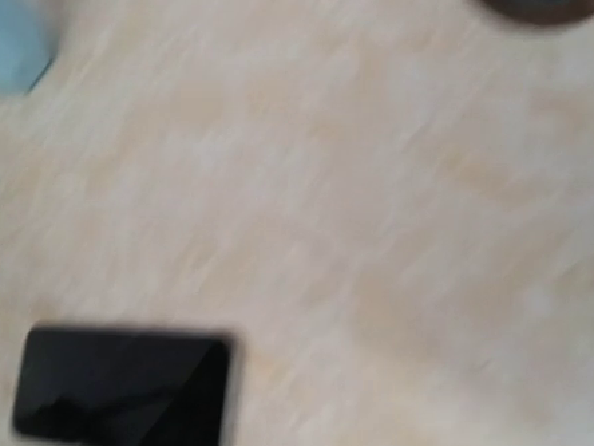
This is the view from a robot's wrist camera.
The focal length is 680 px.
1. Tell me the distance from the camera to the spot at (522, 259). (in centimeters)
31.9 cm
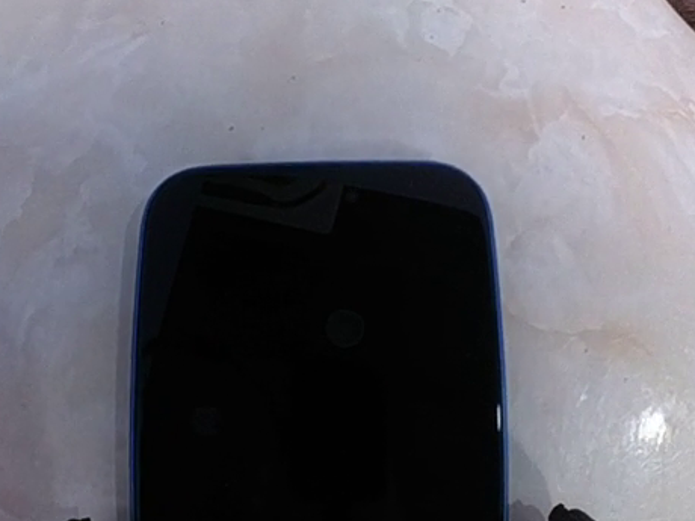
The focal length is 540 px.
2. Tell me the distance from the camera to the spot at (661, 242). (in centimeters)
11.8 cm
